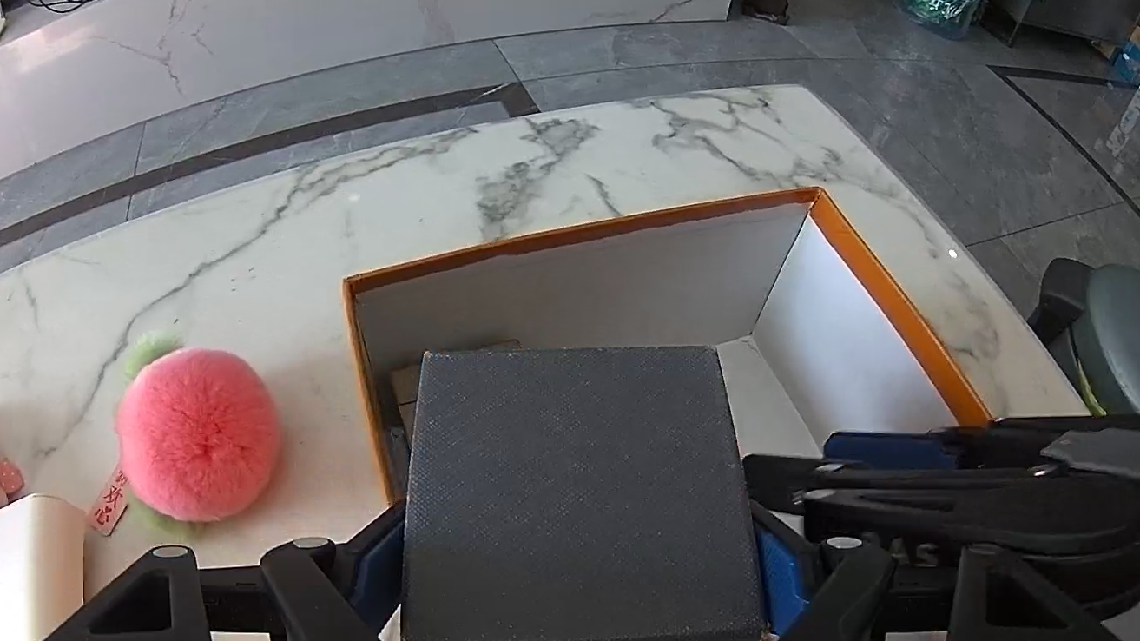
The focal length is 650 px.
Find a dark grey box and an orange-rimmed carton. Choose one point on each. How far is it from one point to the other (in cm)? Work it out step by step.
Dark grey box: pixel (579, 500), depth ≈ 11.7 cm
Orange-rimmed carton: pixel (579, 235), depth ≈ 24.8 cm
Gap across the image ≈ 7.3 cm
Depth gap = 24.8 - 11.7 = 13.1 cm
Distance = √(gap across the image² + depth gap²) = √(7.3² + 13.1²) = 15.0 cm
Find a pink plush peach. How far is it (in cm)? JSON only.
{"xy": [201, 439], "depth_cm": 24.0}
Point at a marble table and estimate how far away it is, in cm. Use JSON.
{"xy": [232, 274], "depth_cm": 36.4}
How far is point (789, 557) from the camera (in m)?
0.106
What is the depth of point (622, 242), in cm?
26.1
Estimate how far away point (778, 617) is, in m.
0.103
